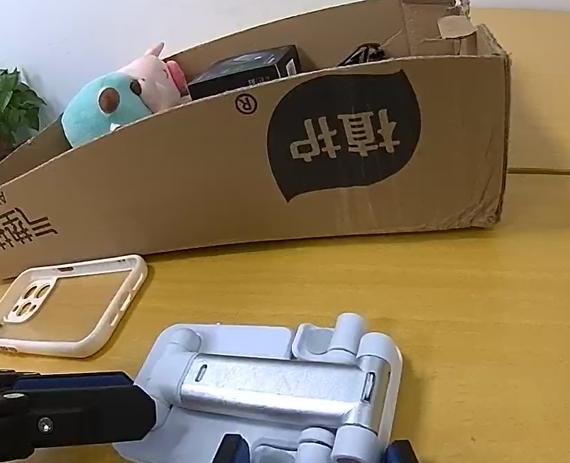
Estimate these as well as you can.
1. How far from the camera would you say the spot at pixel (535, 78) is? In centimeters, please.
approximately 33.9 centimeters
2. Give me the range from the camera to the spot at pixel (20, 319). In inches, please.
approximately 10.2 inches
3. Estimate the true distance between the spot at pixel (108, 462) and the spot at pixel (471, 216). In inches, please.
approximately 7.4 inches
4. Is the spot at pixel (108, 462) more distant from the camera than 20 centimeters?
no
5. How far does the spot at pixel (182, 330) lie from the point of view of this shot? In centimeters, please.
approximately 16.2 centimeters
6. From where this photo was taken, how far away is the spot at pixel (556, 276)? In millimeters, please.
approximately 148 millimeters
